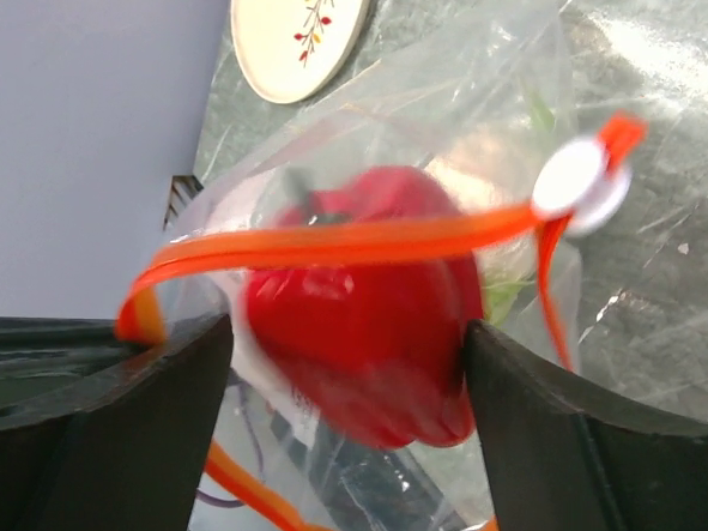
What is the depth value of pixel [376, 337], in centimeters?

12.6 cm

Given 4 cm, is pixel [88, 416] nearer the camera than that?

no

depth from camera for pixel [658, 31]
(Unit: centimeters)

23.6 cm

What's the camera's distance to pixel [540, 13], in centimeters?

27.8 cm

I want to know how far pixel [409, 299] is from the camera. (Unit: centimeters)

12.8 cm

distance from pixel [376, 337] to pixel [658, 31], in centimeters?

23.2 cm

